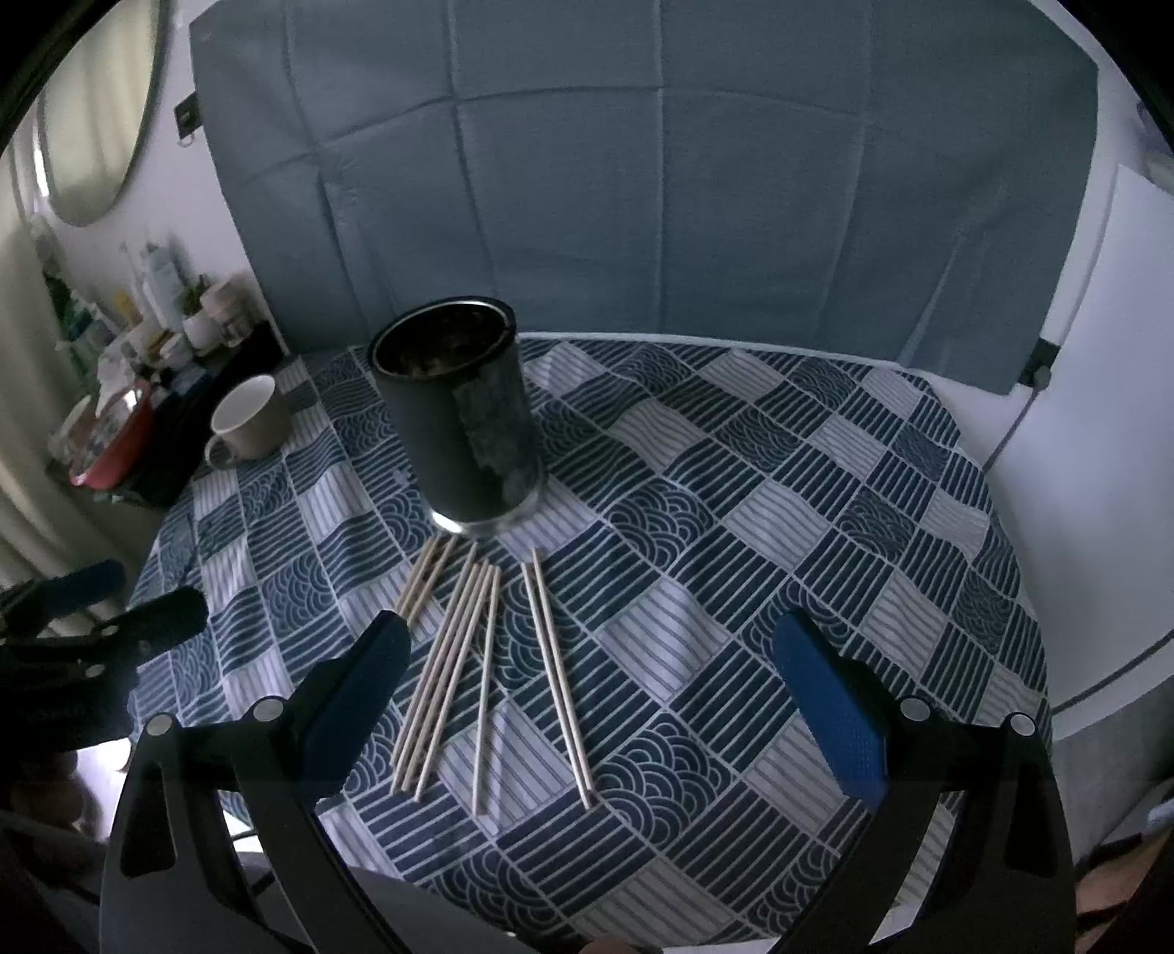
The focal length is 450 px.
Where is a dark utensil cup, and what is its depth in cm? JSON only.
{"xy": [417, 352], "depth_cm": 32.6}
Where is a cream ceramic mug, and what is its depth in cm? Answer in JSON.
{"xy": [250, 422], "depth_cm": 40.3}
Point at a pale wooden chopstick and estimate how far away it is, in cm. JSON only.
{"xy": [580, 750], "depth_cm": 26.1}
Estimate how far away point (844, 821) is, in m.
0.207
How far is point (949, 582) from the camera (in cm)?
31.1
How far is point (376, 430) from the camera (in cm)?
47.2
